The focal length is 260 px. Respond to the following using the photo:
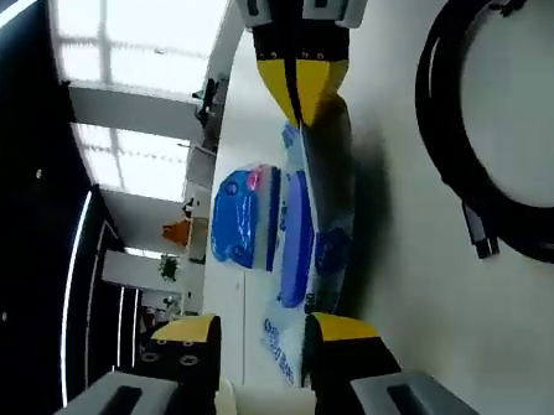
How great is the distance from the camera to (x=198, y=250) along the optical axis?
3014mm

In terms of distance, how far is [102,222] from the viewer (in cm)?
460.9

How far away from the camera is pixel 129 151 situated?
3652mm

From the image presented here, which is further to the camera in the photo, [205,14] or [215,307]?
[205,14]

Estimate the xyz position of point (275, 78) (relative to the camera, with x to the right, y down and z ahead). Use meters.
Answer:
(-0.001, -0.077, 0.144)

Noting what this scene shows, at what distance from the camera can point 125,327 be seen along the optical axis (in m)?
4.41

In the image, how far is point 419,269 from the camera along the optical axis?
0.404 feet

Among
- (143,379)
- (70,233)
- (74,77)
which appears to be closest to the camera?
(143,379)

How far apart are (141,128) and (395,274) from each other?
3800 millimetres

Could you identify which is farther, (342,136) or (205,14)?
(205,14)

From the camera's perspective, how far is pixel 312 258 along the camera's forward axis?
0.515 ft

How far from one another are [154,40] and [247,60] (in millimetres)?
2128

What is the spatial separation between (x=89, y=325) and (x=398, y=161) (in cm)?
543.5

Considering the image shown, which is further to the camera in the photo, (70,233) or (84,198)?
(84,198)

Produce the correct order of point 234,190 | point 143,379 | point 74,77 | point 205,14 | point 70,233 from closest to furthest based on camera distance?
point 143,379 → point 234,190 → point 205,14 → point 74,77 → point 70,233

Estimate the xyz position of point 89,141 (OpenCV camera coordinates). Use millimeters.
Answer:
(-3020, -1009, 3329)

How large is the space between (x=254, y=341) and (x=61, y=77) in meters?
3.82

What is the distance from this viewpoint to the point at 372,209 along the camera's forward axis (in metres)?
0.17

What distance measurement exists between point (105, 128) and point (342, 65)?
160.00 inches

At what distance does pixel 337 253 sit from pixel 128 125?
3.83 m

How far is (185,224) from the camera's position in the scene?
11.026ft

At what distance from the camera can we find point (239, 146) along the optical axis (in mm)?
645

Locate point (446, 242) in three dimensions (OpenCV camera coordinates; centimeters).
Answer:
(8.4, 1.9, 10.9)
